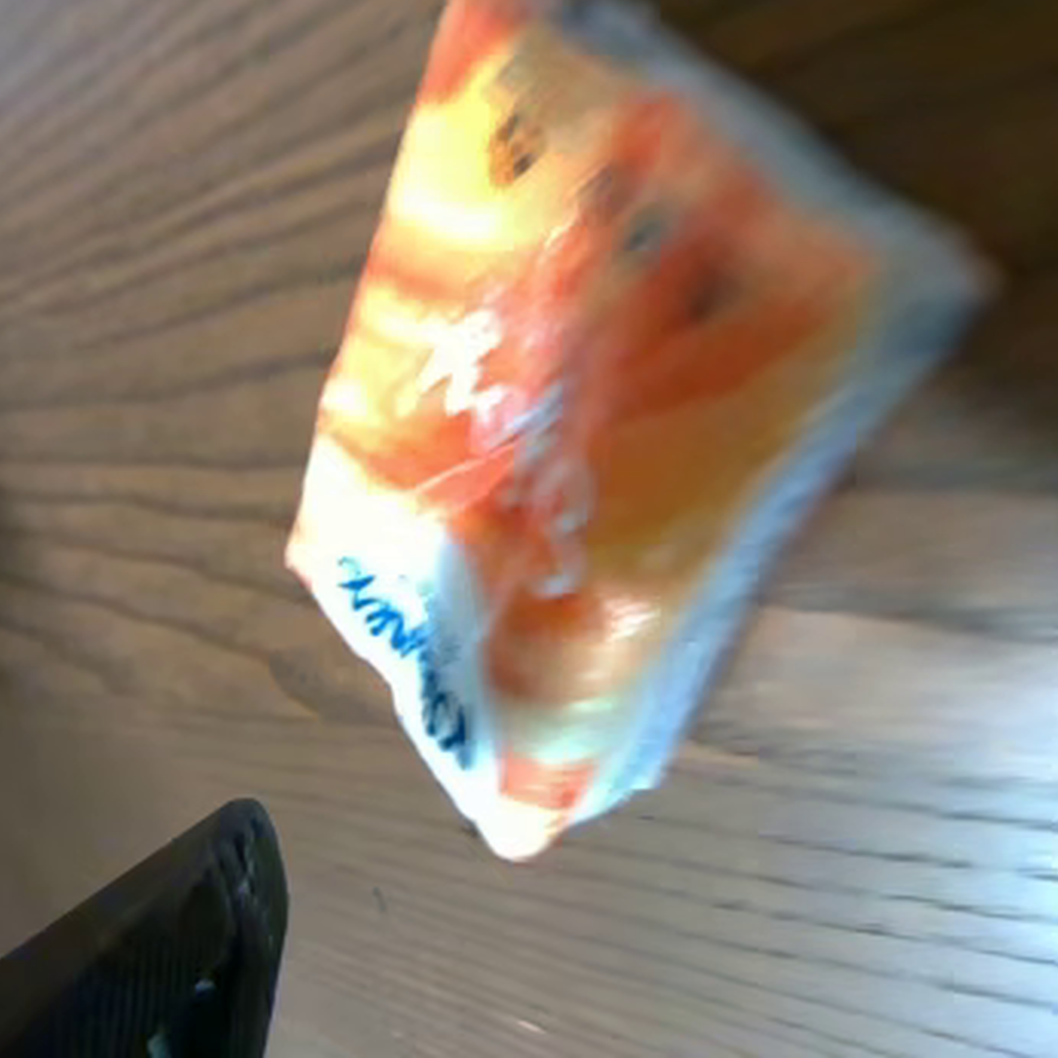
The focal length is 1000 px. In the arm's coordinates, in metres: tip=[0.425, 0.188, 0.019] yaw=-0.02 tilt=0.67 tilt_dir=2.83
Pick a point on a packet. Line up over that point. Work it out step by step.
Packet: pixel (655, 310)
Going straight down, the gripper lands at: (794, 754)
Error right in the picture ≈ 0.004 m
Error up in the picture ≈ 0.052 m
Picture right, in the arm's axes = (cos(yaw), sin(yaw)) = (cos(-0.02), sin(-0.02)) = (1.000, -0.020)
Picture up, in the arm's axes = (-sin(yaw), cos(yaw)) = (0.020, 1.000)
Move = error right × picture right + error up × picture up = 0.004 × (1.000, -0.020) + 0.052 × (0.020, 1.000) = (0.005, 0.052) m
Target = tip + move = (0.425, 0.188) + (0.005, 0.052) = (0.430, 0.240) m
Distance to move = √(0.005² + 0.052²) = 0.052 m
Lined up before the move (within 0.02 m)? 0.052 ≥ 0.02, so no
